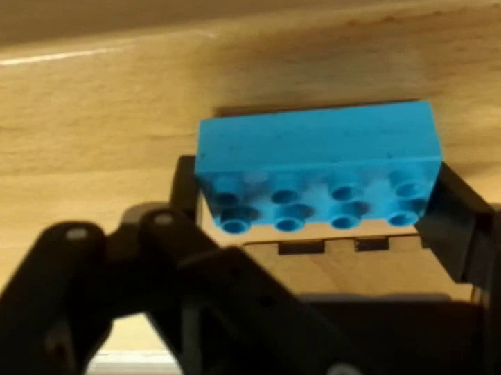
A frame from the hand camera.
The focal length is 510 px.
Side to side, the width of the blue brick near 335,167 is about 1.4 inches.
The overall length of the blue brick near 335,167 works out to 2.6 inches.
